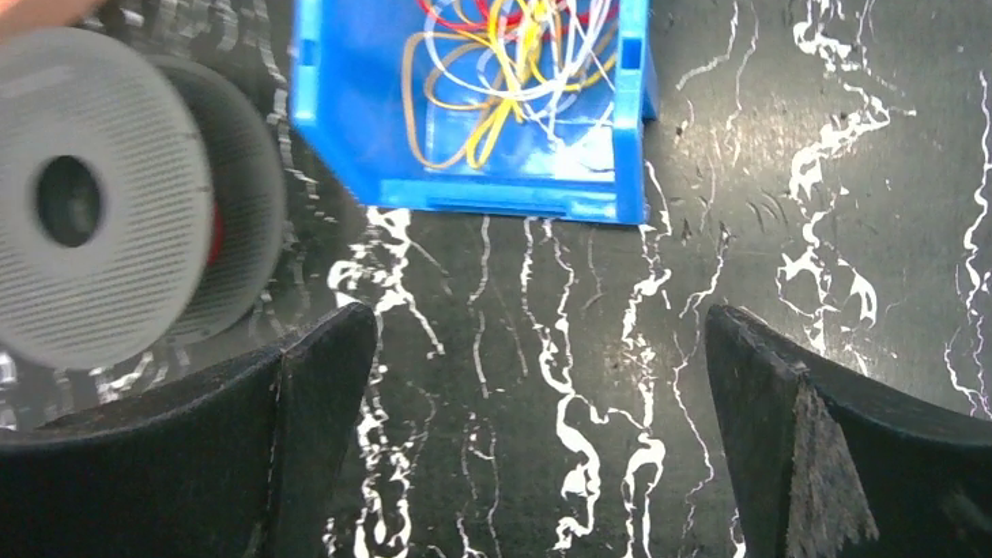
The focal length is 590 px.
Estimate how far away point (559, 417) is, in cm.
35.9
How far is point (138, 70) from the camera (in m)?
0.326
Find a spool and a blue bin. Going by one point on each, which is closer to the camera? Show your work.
Spool: pixel (91, 200), depth: about 35.2 cm
Blue bin: pixel (346, 51), depth: about 27.3 cm
Comparison: 27.3 < 35.2
Answer: blue bin
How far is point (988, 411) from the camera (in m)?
0.311
